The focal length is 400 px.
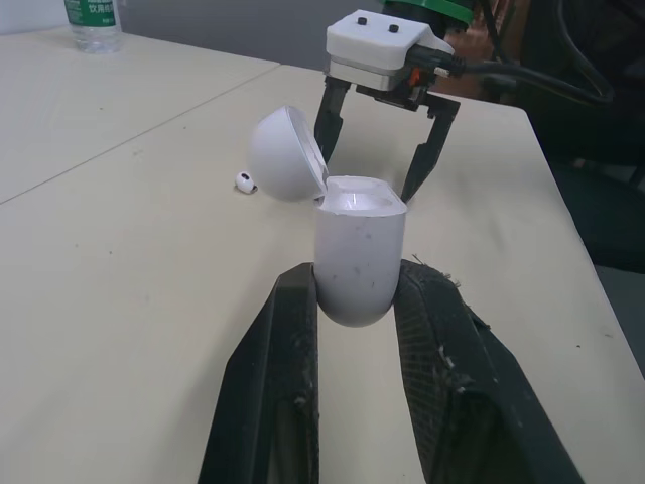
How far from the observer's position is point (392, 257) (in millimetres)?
85

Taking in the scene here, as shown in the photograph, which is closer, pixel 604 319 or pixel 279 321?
pixel 279 321

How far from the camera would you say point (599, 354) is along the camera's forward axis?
8.43 inches

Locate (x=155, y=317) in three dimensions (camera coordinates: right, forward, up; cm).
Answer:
(-8.4, 19.8, -3.6)

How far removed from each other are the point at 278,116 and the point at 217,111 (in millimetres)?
386

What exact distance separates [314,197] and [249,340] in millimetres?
34

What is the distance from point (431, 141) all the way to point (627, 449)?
0.201 meters

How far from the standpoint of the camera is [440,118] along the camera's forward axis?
10.81 inches

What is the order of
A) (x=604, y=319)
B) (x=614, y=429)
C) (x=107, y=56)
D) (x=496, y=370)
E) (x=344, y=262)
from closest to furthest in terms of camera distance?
1. (x=496, y=370)
2. (x=344, y=262)
3. (x=614, y=429)
4. (x=604, y=319)
5. (x=107, y=56)

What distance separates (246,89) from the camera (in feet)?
1.682

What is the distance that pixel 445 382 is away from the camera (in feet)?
0.201

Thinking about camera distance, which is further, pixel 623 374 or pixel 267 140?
pixel 623 374

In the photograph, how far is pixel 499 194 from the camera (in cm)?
35.3

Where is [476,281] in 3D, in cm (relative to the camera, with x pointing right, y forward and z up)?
(9.6, 25.1, -2.3)

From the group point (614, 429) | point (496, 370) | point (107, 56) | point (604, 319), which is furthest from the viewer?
point (107, 56)

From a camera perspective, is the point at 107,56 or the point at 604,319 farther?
the point at 107,56

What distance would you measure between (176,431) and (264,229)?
0.140m

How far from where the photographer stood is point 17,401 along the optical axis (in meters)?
0.157

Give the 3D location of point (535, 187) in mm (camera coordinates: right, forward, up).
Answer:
(200, 375, 55)

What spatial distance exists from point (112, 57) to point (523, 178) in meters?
0.563

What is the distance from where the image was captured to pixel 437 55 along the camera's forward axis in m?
0.209

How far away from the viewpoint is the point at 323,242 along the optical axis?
0.086 metres

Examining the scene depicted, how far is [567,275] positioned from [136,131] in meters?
0.375
